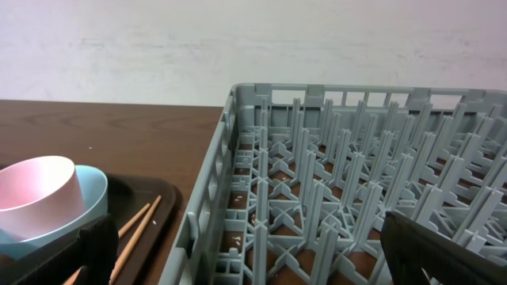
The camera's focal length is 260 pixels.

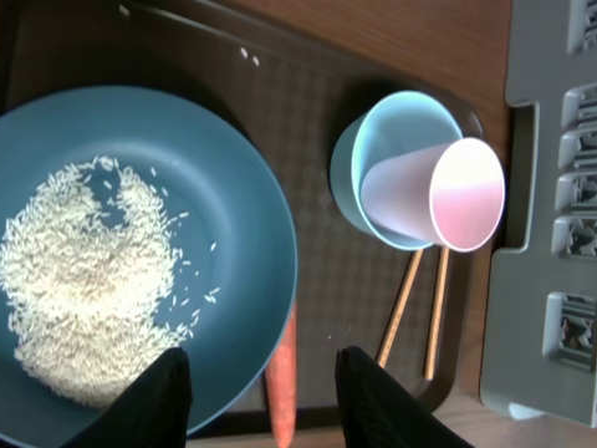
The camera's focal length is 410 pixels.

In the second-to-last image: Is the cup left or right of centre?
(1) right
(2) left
2

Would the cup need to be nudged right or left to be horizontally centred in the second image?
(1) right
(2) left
2

